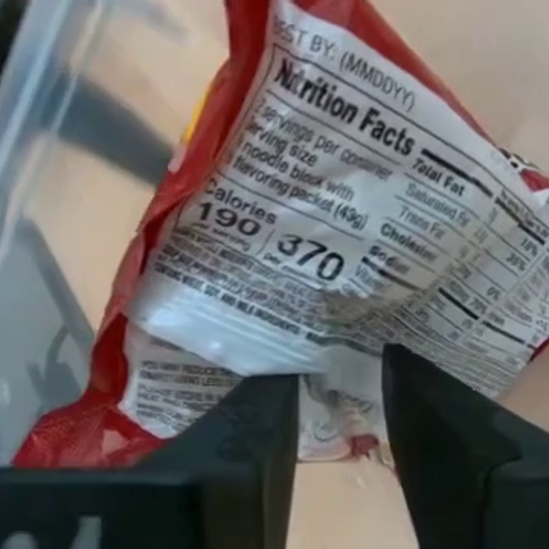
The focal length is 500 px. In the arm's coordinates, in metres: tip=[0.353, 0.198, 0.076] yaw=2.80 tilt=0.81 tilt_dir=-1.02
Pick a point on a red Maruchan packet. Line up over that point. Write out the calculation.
Red Maruchan packet: at (351, 231)
Spot straight below the gripper: (346, 360)
Offset right in the image ≈ 0.016 m
Offset up in the image ≈ 0.024 m
Image right, in the arm's axes = (cos(yaw), sin(yaw)) = (cos(2.80), sin(2.80)) = (-0.942, 0.335)
Image up, in the arm's axes = (-sin(yaw), cos(yaw)) = (-0.335, -0.942)
Move = offset right × image right + offset up × image up = 0.016 × (-0.942, 0.335) + 0.024 × (-0.335, -0.942) = (-0.023, -0.017) m
Target = tip + move = (0.353, 0.198) + (-0.023, -0.017) = (0.330, 0.181) m
Length of the move = √((-0.023)² + (-0.017)²) = 0.029 m
Already lined up (within 0.02 m)? 0.029 ≥ 0.02, so no
